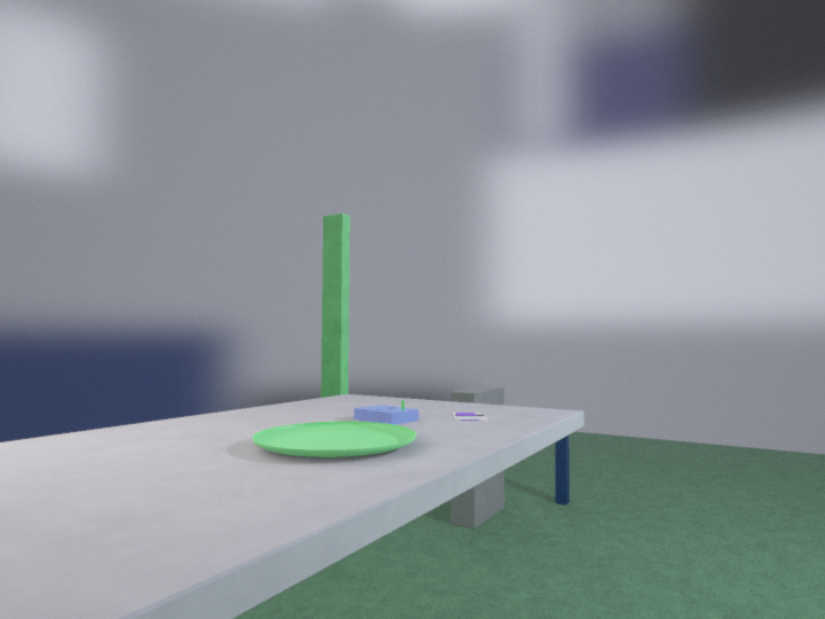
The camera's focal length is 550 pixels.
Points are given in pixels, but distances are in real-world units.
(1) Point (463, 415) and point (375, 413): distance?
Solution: 168 millimeters
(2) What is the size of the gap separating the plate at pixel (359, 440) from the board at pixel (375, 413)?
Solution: 70 millimeters
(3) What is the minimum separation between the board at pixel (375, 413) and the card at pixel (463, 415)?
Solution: 61 millimeters
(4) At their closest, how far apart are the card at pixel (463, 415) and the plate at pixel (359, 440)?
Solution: 170 millimeters
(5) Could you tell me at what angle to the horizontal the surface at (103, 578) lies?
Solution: 0 degrees
